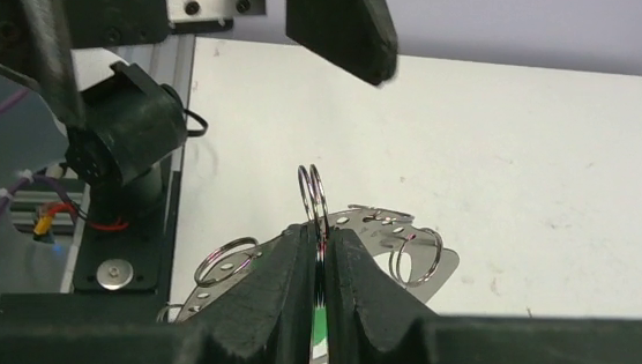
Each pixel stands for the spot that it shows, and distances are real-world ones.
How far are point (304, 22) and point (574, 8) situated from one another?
2.185 feet

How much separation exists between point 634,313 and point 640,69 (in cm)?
47.0

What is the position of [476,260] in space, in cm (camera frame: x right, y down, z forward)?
(16.3, 8.2, 52.3)

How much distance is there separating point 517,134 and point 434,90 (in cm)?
12.4

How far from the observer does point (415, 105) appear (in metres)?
0.654

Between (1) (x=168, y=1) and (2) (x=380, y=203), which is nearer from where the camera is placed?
(1) (x=168, y=1)

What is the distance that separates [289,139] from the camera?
580mm

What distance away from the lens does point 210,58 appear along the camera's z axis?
64.3cm

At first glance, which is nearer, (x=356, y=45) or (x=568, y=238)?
(x=356, y=45)

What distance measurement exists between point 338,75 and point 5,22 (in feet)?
1.773

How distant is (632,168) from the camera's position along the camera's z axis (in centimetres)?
65.7

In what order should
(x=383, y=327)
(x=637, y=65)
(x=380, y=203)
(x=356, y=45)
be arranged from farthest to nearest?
(x=637, y=65)
(x=380, y=203)
(x=356, y=45)
(x=383, y=327)

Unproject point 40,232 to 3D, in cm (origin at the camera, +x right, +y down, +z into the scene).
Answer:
(-24.7, 4.5, 44.4)

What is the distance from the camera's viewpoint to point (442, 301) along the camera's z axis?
1.596ft

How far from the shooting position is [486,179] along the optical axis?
597mm

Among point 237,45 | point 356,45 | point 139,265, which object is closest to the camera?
point 356,45

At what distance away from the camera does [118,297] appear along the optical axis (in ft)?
1.408

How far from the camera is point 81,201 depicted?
47.4 cm

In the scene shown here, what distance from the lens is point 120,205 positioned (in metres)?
0.450

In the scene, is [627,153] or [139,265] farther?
[627,153]

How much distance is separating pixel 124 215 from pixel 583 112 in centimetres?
62.6

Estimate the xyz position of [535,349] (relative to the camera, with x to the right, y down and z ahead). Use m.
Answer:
(0.014, 0.011, 0.032)

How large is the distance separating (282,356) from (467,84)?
2.227 ft
